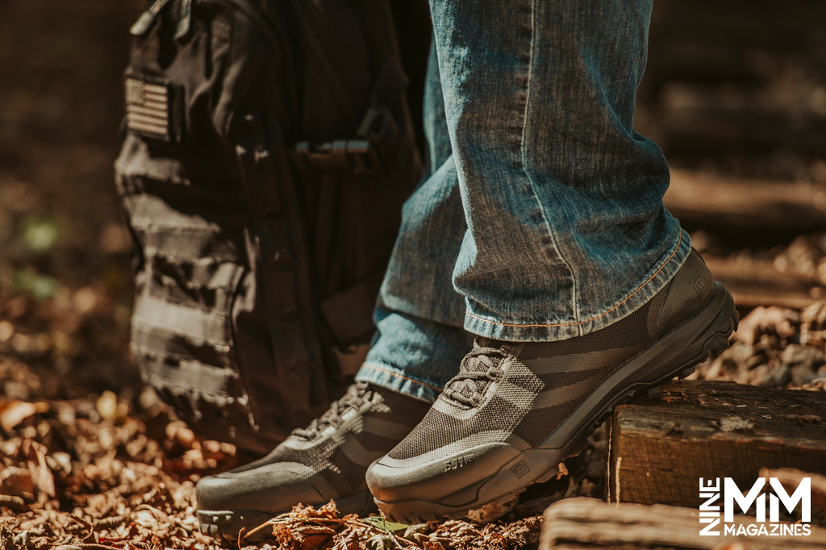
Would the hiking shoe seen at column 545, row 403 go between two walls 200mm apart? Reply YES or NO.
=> YES
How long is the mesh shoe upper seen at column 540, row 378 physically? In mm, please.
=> Roughly 256mm.
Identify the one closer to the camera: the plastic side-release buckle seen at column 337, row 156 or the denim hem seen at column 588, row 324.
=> The denim hem is closer.
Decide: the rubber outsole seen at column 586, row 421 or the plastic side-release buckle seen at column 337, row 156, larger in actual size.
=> The rubber outsole wins.
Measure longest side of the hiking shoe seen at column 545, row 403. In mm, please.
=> I'd guess 285mm.
